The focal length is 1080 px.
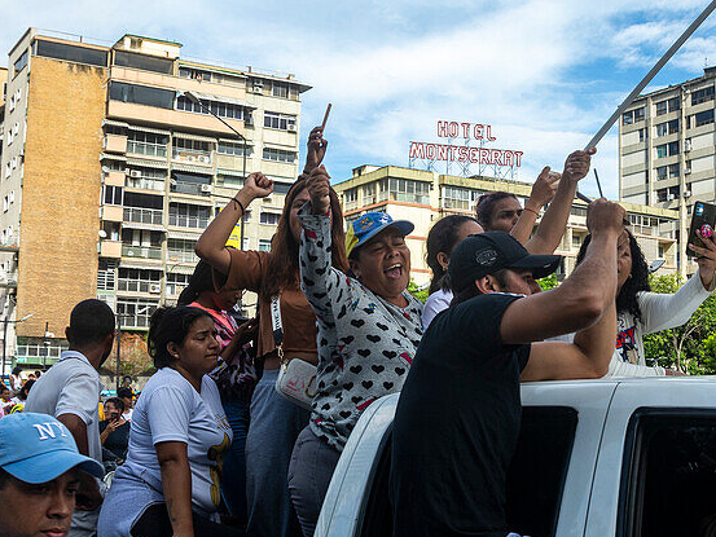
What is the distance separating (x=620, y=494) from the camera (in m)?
2.36

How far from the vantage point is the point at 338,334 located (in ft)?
12.4

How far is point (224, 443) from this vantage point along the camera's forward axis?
4181mm

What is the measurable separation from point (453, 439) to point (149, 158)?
70831 mm

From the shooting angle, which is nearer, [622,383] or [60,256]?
[622,383]

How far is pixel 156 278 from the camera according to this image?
72497 millimetres

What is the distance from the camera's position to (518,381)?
8.66ft

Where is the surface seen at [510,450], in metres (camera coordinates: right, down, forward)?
(0.37, 0.44, 2.57)

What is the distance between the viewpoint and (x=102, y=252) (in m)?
70.9

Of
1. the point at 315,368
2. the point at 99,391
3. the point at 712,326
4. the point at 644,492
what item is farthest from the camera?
the point at 712,326

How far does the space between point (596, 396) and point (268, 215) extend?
75.3m

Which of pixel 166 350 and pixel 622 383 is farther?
pixel 166 350

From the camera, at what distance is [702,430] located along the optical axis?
9.16ft

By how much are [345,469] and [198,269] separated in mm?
2394

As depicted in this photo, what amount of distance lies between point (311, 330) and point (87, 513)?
43.0 inches

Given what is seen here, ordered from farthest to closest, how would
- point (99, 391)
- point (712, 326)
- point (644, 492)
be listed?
1. point (712, 326)
2. point (99, 391)
3. point (644, 492)

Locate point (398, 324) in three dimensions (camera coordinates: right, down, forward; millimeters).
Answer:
(148, 203, 3922)

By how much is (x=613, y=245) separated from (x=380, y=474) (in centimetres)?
87

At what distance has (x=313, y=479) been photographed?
352cm

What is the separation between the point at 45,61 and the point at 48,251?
464 inches

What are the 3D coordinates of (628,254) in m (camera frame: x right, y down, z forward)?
(1.12, -0.06, 4.38)

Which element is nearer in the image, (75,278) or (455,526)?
(455,526)

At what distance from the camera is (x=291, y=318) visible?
4.43 m
